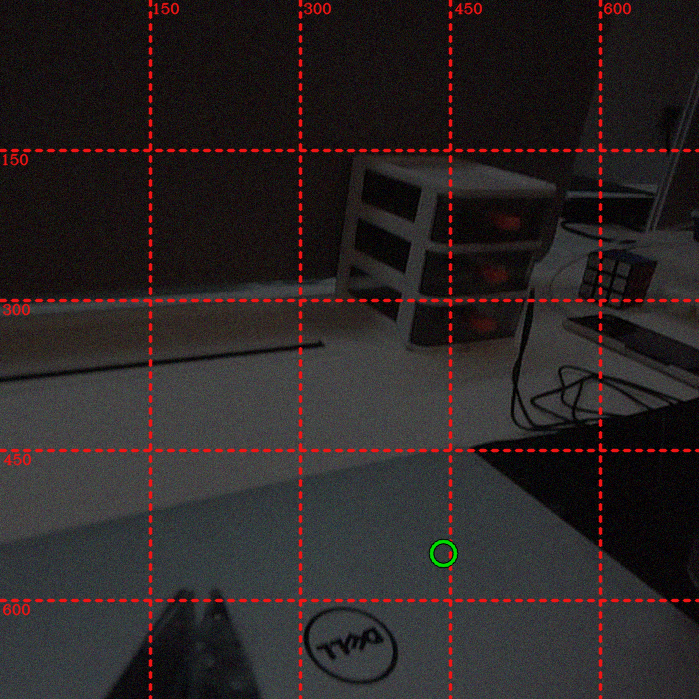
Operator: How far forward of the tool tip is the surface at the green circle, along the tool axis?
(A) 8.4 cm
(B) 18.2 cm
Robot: B
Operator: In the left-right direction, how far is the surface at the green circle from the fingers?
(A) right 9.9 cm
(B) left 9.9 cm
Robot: A
